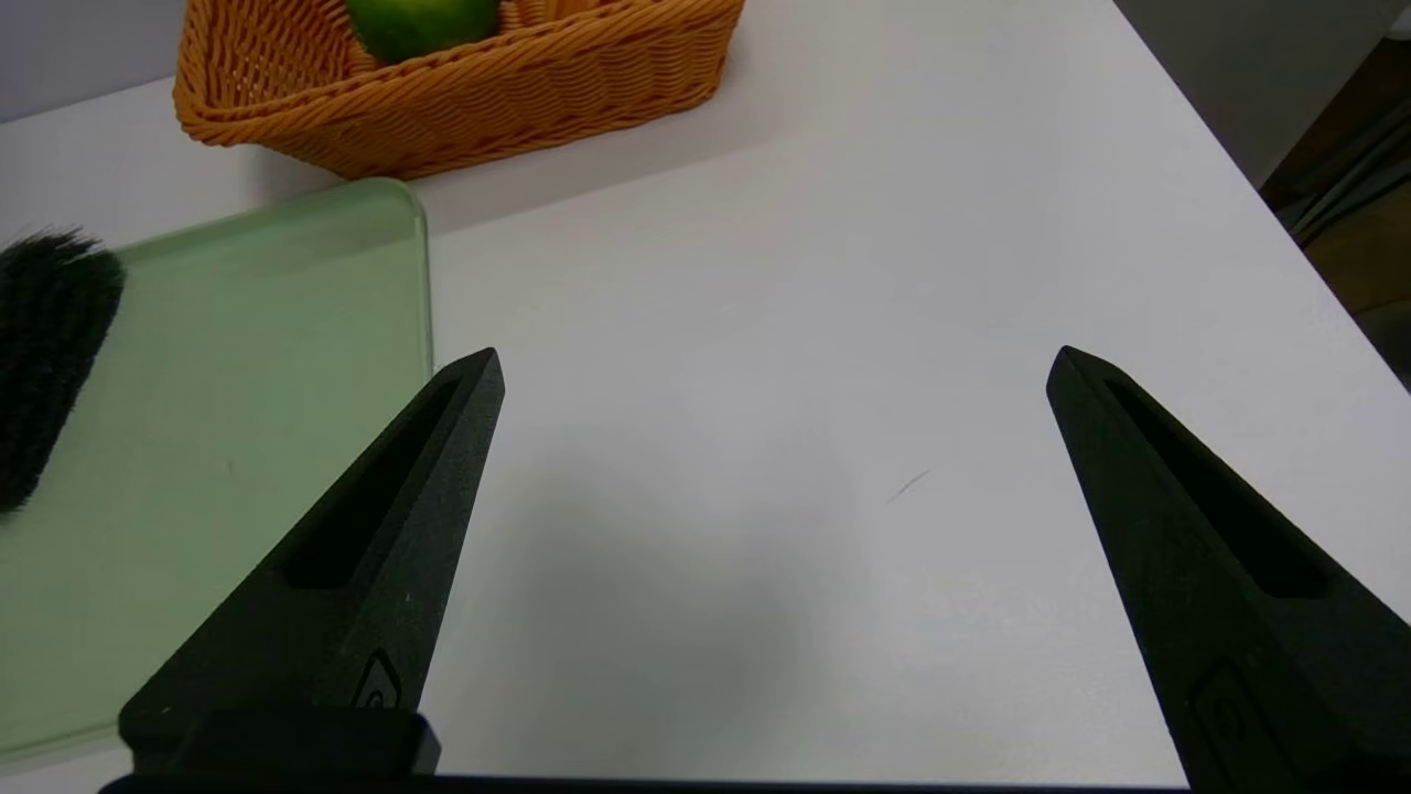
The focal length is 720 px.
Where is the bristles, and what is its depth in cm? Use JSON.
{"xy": [45, 354], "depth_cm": 36.3}
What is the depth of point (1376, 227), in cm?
98.1
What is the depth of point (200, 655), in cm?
6.5
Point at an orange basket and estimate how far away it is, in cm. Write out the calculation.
Pixel: (442, 99)
Edges: (172, 89), (717, 89)
Apparent span = 717 - 172 = 545 px
Real span ~ 26.9 cm
Distance from the camera = focal length * real span / apparent span = 720 * 26.9 / 545 = 35.5 cm
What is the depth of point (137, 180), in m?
0.449
